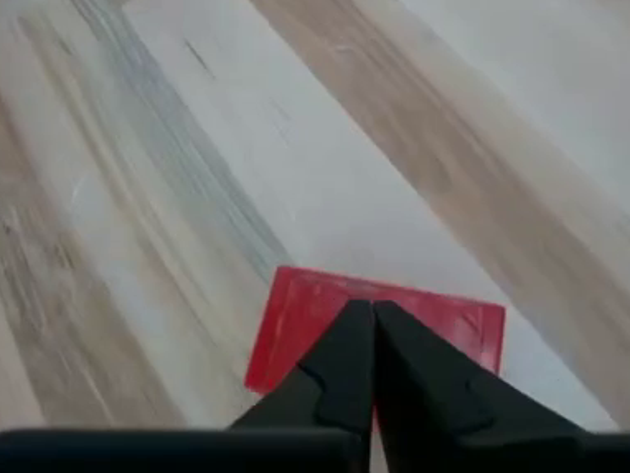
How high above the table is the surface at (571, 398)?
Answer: Around 0.0 cm.
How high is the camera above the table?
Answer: Around 15.5 cm.
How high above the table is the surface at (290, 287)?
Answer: Around 1.6 cm.
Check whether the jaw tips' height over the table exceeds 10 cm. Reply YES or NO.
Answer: NO.
